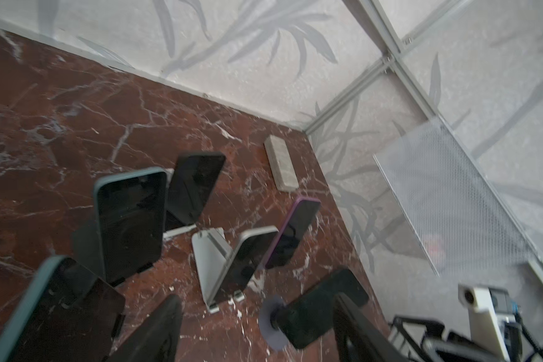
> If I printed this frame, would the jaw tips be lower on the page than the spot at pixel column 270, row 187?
yes
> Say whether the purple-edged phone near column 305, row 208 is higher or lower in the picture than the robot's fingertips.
higher
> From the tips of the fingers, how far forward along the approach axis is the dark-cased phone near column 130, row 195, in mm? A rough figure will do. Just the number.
124
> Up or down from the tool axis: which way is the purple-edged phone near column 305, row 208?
down
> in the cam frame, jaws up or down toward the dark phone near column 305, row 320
down
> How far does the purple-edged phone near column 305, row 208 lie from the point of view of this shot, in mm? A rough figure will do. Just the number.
366
